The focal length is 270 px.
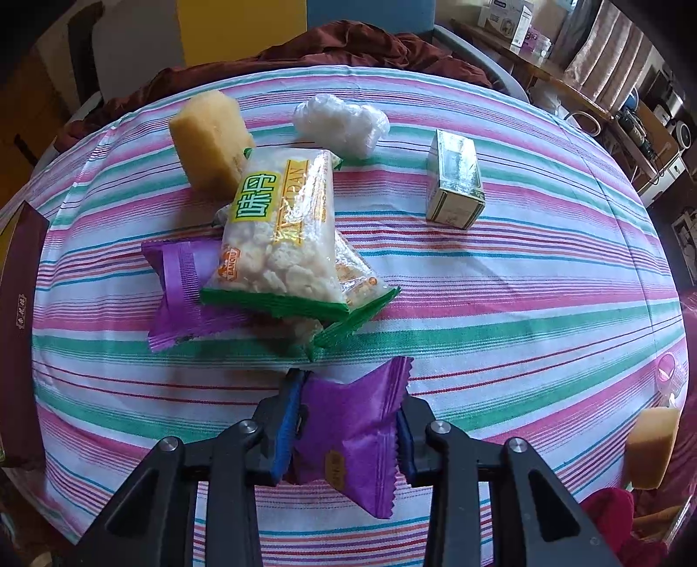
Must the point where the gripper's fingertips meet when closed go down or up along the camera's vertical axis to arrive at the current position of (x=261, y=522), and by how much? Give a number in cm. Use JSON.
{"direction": "down", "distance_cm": 7.5}

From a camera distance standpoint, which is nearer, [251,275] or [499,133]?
[251,275]

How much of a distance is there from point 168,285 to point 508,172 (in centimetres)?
27.2

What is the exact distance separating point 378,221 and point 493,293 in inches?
3.37

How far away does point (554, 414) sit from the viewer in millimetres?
121

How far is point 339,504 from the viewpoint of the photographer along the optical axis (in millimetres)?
105

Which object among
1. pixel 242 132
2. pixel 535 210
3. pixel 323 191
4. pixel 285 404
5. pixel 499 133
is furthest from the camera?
pixel 499 133

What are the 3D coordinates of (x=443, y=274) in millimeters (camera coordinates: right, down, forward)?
(60, -18, 152)

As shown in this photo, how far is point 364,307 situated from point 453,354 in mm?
57

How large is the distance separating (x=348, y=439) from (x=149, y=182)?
0.244 meters

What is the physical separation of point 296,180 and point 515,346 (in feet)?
0.506

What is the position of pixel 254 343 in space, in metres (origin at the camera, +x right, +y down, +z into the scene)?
(-0.046, 0.020, 0.132)

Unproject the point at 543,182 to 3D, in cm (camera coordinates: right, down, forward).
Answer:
(19.9, -12.1, 19.1)

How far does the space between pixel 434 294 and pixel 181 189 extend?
19.8 cm

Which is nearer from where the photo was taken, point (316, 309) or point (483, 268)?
point (316, 309)

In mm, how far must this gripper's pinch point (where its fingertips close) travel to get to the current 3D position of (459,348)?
64

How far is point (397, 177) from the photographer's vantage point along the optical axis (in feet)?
0.580

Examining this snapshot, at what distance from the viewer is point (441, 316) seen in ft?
0.467

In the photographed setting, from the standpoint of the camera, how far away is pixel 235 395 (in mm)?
122

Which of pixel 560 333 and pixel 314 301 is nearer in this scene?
pixel 314 301

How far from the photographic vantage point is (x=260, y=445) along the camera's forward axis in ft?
0.225

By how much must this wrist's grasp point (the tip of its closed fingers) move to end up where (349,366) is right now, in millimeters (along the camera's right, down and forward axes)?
(2, -6, 2)

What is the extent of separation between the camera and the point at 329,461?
0.082 m

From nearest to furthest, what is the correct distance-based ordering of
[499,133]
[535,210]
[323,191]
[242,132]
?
[323,191], [242,132], [535,210], [499,133]

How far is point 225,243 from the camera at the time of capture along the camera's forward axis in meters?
0.102

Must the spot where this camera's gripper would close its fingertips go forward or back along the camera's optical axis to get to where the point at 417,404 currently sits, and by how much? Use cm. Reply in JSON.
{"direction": "back", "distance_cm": 3.9}

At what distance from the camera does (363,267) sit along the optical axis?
0.430 feet
